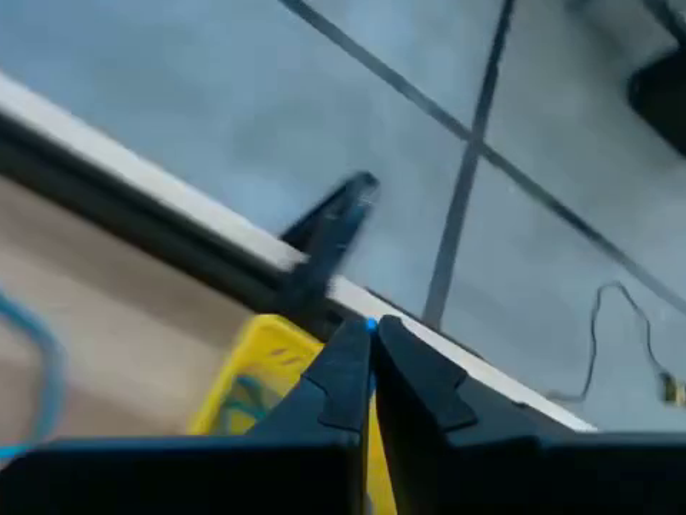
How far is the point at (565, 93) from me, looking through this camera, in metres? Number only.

2.33

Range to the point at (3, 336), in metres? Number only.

0.18

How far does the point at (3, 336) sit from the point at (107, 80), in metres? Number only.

1.16

